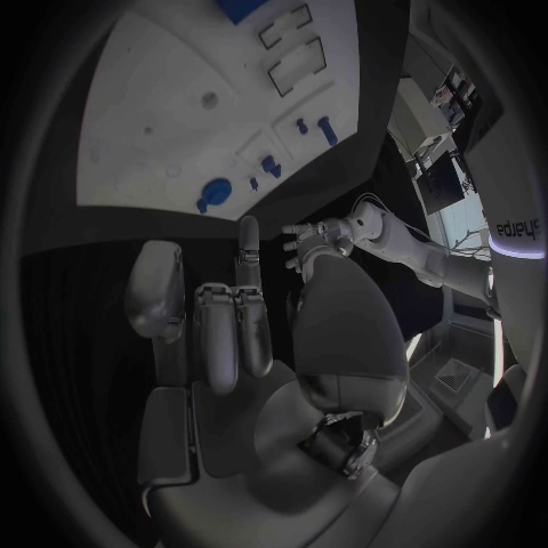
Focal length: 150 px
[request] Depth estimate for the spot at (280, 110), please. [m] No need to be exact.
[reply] 0.18 metres
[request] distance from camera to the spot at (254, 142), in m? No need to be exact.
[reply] 0.21 metres
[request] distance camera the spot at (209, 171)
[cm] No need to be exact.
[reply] 23 centimetres
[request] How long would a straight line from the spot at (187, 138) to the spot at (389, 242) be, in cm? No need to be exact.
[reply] 54 centimetres
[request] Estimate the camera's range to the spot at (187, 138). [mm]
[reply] 150 millimetres
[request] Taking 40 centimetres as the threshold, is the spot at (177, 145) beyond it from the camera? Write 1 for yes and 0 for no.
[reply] 0
